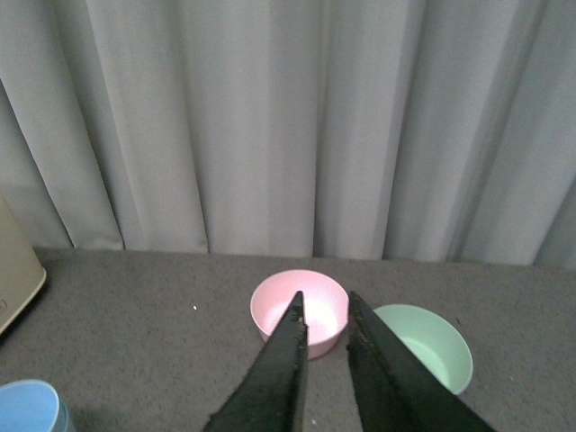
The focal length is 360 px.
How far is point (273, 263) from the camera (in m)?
0.574
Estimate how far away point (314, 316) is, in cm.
47.2
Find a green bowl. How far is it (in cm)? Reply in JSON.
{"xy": [425, 332], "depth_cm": 42.1}
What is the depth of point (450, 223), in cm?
54.9
